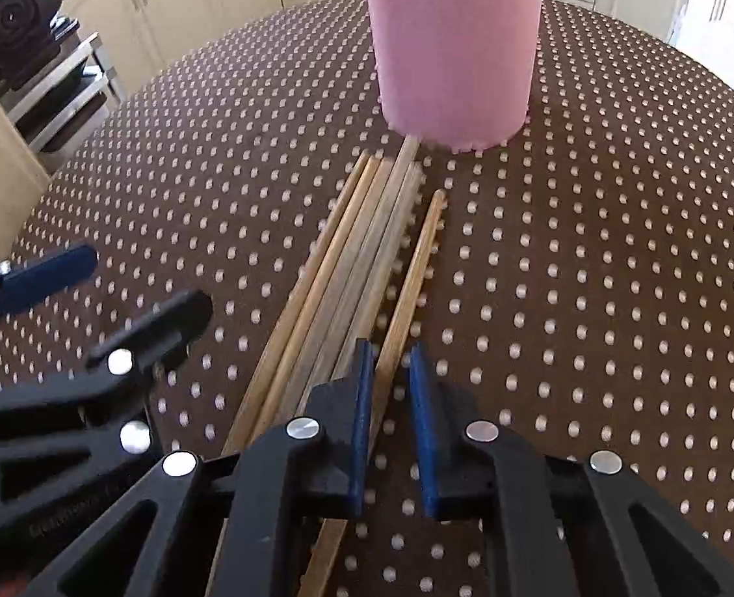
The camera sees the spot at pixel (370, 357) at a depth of 11.4 cm.
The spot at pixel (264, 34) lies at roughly 27.3 cm from the camera.
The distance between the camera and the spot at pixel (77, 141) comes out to 63.5 cm.
